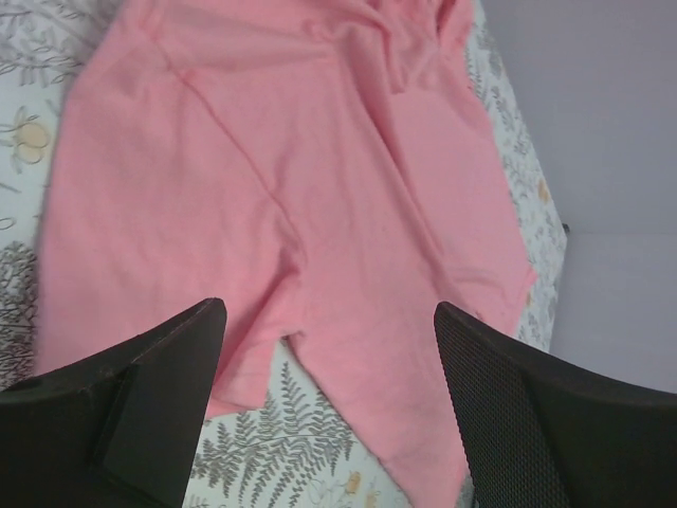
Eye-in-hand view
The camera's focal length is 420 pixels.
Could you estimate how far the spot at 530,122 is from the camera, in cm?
68.2 cm.

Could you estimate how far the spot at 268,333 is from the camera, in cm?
24.2 cm.

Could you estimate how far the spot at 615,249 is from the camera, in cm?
89.4 cm.

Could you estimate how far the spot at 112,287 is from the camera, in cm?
18.9 cm.

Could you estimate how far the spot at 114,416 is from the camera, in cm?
7.6 cm.

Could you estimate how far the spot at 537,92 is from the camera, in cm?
62.4 cm.

